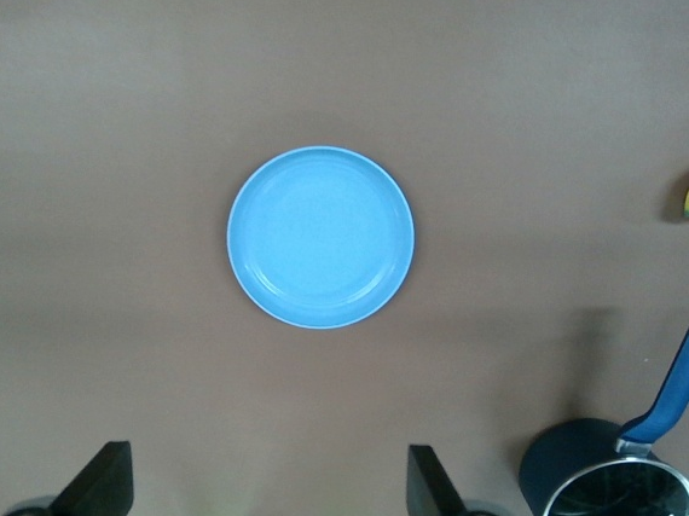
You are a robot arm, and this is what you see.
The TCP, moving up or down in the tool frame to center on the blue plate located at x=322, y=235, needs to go 74 millimeters up.
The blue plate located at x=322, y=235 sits 366 millimeters from the gripper's fingertips.
